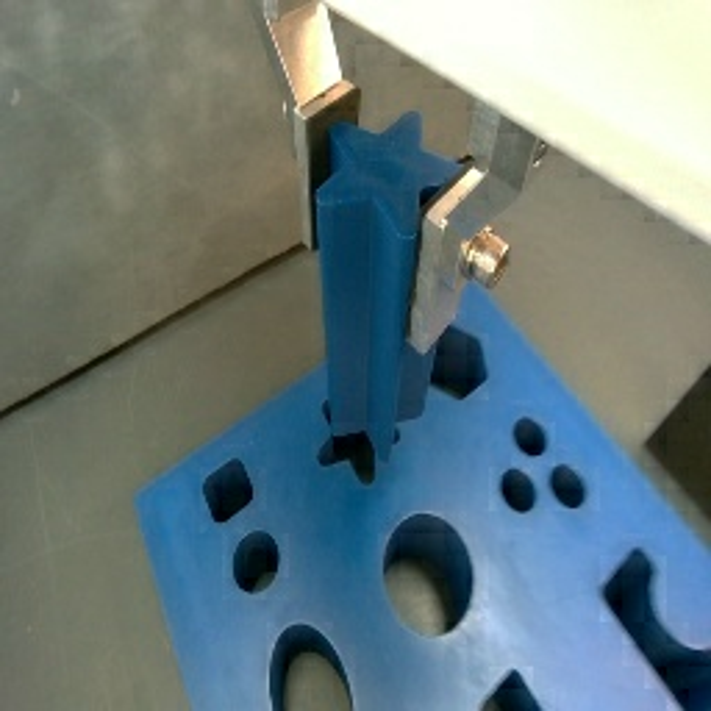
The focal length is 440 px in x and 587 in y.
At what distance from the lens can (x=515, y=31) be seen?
7.4 cm

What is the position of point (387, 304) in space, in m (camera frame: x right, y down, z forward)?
(0.012, -0.012, 0.130)

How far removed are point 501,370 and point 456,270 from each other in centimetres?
16.3

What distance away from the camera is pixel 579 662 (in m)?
0.19

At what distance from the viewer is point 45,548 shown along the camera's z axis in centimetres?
26.5

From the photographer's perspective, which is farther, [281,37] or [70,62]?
[70,62]

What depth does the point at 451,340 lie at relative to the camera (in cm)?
28.6

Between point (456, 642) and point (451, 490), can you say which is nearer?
point (456, 642)

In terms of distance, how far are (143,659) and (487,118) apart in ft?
0.85

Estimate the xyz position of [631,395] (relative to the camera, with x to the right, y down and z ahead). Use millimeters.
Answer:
(208, 20, 315)

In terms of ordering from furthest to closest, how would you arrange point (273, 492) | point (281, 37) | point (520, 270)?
point (520, 270)
point (273, 492)
point (281, 37)

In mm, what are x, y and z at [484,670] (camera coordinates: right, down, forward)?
(60, 103, 189)

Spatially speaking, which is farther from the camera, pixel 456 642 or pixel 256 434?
pixel 256 434

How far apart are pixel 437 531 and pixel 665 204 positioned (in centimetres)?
18.6

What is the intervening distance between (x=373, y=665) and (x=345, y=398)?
0.303 ft

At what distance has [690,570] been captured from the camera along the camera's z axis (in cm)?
20.8

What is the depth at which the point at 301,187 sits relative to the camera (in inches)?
5.66

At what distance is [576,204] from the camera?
16.35 inches

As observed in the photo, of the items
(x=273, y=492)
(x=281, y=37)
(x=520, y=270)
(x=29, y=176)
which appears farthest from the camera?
(x=520, y=270)

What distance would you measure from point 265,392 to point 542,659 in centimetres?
20.9

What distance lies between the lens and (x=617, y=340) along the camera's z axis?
1.110ft

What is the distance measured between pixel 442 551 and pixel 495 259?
6.44 inches

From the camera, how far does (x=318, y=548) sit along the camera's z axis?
0.21 m
